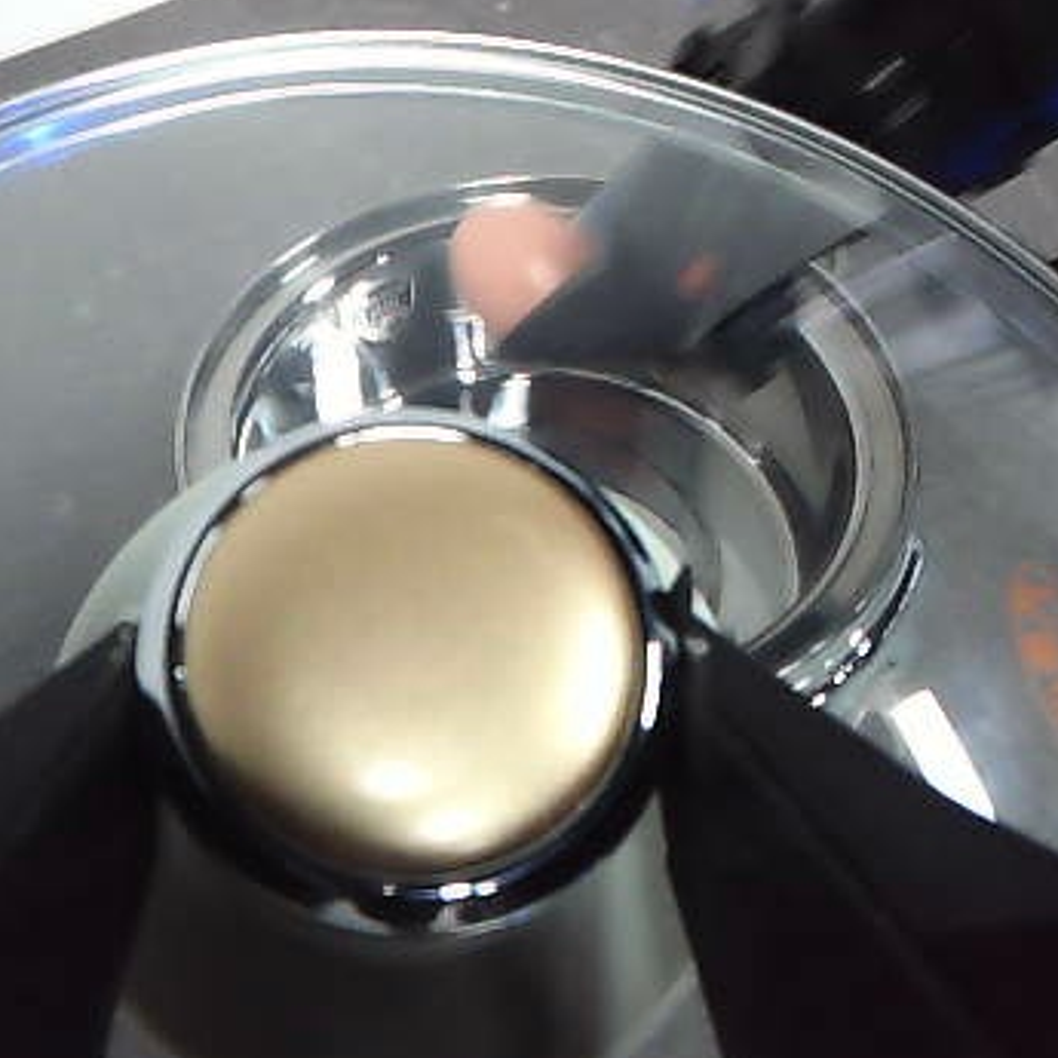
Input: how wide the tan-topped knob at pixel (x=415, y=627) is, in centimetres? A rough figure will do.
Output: roughly 3 centimetres
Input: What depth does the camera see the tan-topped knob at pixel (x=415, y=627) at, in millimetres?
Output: roughly 106 millimetres
